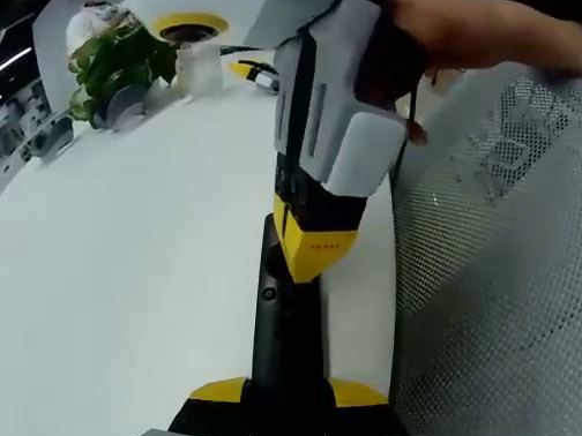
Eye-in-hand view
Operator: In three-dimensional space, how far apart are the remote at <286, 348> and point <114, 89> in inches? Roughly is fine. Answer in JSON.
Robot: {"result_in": 23}
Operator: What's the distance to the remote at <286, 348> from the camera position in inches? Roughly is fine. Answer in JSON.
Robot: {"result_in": 4}
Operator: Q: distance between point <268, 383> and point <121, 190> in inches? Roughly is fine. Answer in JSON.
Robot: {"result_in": 10}
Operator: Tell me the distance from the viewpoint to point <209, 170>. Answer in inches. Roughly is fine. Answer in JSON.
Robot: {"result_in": 10}
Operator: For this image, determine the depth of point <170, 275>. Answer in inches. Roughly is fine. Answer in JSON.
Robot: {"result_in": 6}
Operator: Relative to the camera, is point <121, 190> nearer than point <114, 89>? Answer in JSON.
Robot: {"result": true}
